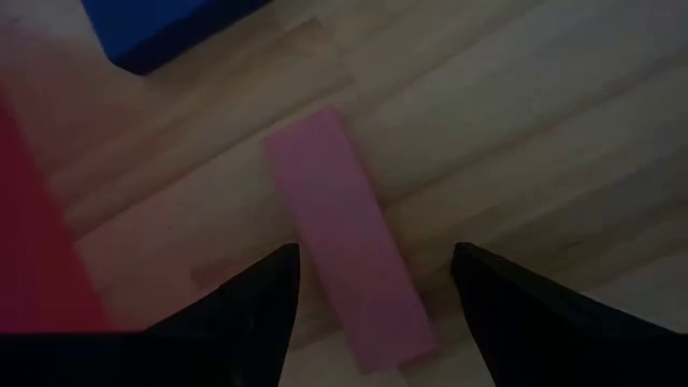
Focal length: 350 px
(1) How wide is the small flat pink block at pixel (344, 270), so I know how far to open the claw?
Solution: 0.9 inches
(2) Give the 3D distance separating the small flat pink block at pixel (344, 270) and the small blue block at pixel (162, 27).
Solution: 3.7 inches
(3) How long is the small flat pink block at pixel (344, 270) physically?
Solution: 3.0 inches
